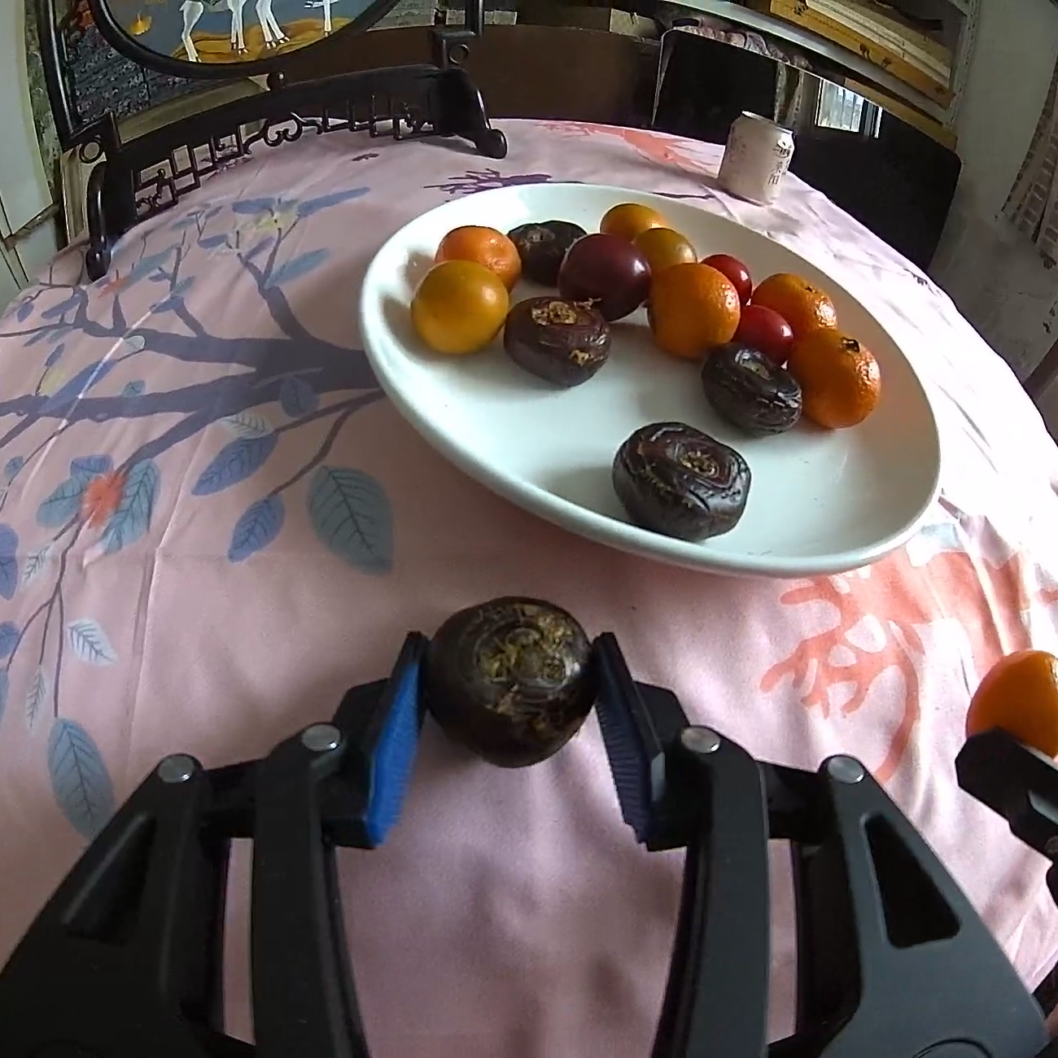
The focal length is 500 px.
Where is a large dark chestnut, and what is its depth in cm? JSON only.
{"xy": [510, 674], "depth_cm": 10.3}
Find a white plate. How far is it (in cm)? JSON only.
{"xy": [836, 497], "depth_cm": 16.1}
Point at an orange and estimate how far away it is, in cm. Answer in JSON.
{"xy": [692, 299], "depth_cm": 17.4}
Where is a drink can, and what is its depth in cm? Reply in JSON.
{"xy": [759, 148], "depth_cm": 32.7}
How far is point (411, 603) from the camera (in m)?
0.140
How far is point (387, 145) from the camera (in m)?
0.391
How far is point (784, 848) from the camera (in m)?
0.100
